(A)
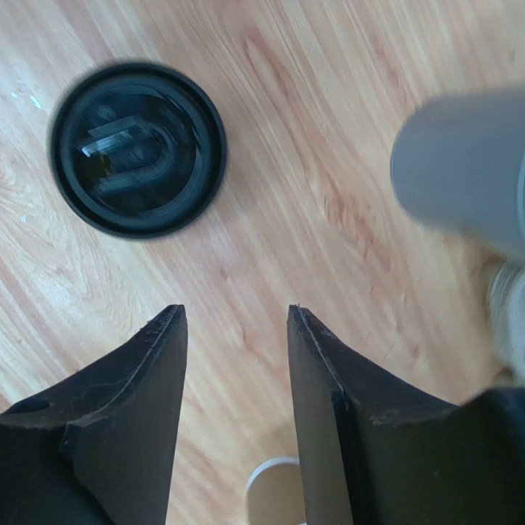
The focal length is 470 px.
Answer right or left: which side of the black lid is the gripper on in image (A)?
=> right
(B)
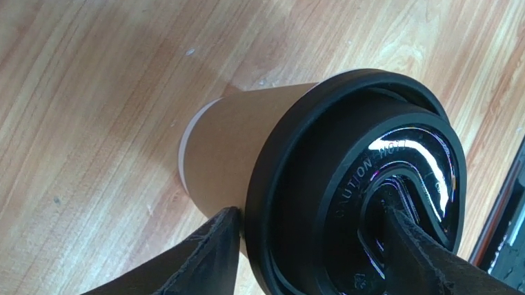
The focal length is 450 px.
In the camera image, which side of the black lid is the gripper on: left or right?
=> left
